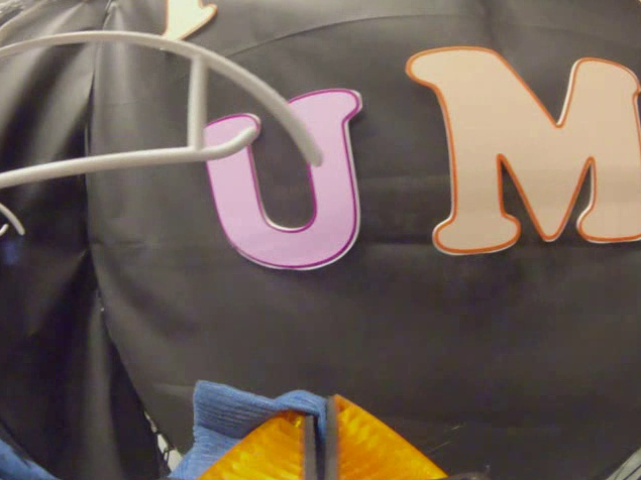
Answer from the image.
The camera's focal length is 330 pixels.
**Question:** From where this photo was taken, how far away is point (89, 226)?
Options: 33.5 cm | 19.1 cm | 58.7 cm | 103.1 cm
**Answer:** 58.7 cm

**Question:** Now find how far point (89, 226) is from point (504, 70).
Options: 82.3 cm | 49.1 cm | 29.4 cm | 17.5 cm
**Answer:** 82.3 cm

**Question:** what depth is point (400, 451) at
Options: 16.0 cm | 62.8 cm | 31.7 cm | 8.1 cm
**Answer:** 8.1 cm

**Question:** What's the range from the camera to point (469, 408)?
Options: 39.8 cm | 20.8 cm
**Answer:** 39.8 cm

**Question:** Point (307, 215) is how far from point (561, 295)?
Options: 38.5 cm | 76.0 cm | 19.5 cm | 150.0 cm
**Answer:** 38.5 cm

